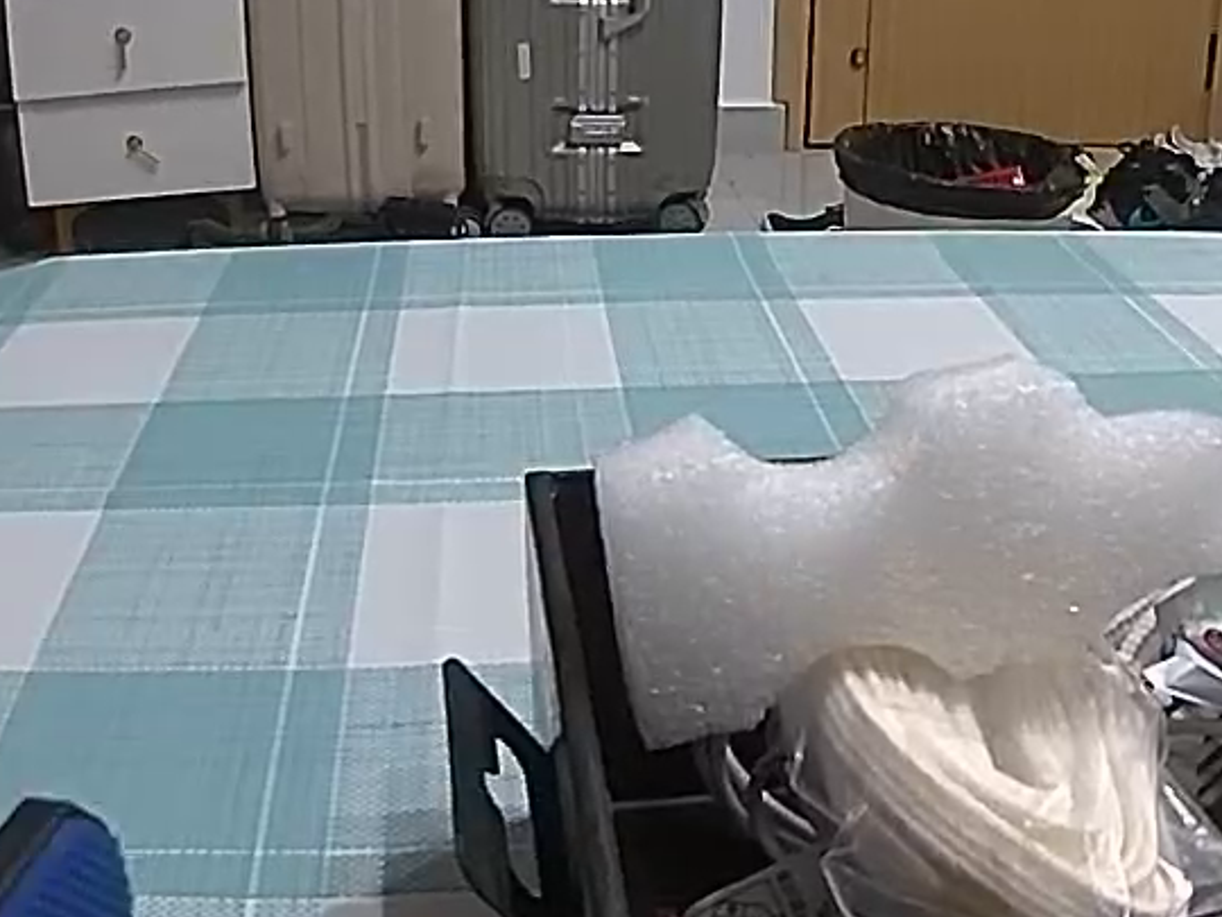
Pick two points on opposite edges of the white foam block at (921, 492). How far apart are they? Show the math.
True size ~ 3.9 cm
Endpoints: (899, 389), (960, 672)
Apparent size = sqrt((960 - 899)**2 + (672 - 389)**2) = 289 px
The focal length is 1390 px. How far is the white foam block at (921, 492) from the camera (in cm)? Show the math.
Depth = focal length * true size / apparent size = 1390 * 3.9 / 289 = 18.8 cm
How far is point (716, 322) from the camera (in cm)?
50.3
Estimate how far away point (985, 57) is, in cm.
249.7
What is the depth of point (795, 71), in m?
2.436
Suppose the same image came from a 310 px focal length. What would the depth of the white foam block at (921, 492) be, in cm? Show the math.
Depth = focal length * true size / apparent size = 310 * 3.9 / 289 = 4.2 cm
